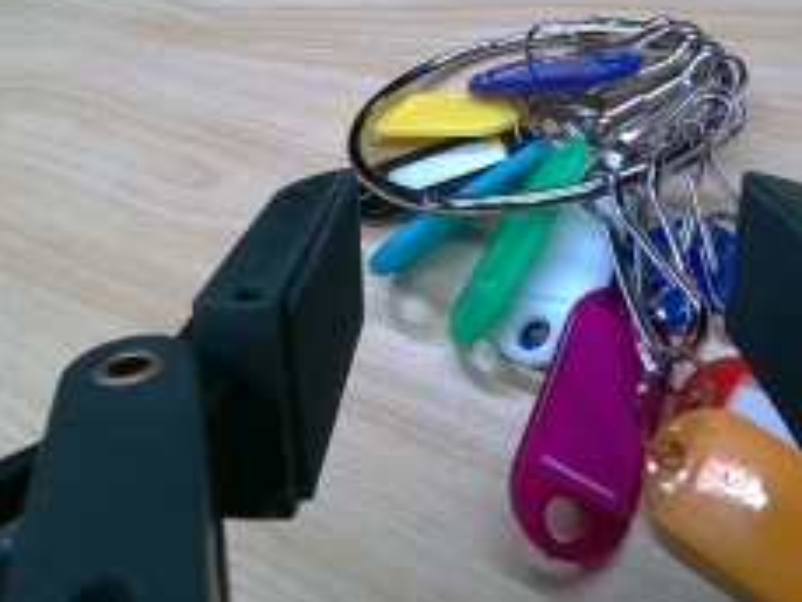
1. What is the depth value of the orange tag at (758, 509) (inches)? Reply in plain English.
It's about 4.4 in away.
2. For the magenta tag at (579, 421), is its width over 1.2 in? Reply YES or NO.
NO.
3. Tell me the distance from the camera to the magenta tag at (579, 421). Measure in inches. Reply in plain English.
Somewhere near 4.8 in.
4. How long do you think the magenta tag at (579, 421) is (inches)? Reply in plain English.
Roughly 1.5 in at its longest.
